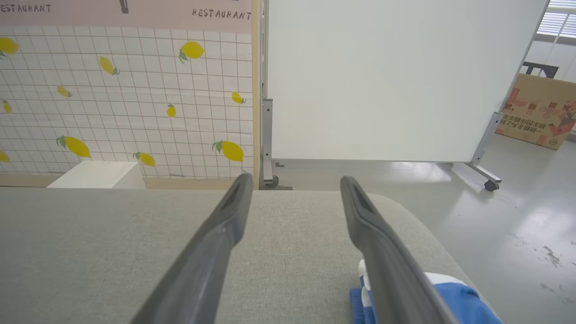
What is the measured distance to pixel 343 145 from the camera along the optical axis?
110.5cm

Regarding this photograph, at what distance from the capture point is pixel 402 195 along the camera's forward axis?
3.500ft

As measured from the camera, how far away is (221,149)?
0.868m

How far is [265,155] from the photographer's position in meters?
1.085

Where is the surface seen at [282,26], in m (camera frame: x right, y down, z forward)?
(-0.020, -0.512, 0.838)

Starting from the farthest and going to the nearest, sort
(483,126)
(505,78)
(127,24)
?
(483,126) > (505,78) > (127,24)

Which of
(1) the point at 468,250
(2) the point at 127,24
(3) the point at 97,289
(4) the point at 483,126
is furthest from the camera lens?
(4) the point at 483,126

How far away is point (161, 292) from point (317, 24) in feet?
3.198

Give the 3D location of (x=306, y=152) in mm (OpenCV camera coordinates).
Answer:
(93, -44, 1107)

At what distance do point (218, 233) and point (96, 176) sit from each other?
0.960 m

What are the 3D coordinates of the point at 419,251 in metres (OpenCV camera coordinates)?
(0.189, 0.131, 0.318)

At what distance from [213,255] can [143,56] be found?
0.839m

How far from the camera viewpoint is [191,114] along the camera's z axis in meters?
0.794

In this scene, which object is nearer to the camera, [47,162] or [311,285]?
[311,285]

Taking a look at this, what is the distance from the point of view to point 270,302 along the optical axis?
229mm

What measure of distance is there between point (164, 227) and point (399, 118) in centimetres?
106.7

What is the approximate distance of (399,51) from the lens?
91.3cm

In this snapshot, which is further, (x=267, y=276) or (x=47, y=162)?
(x=47, y=162)

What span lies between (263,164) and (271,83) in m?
0.372

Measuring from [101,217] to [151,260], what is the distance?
128 millimetres

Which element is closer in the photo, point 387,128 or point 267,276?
point 267,276

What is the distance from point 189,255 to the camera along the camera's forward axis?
0.067 meters

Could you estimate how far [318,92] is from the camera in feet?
3.179
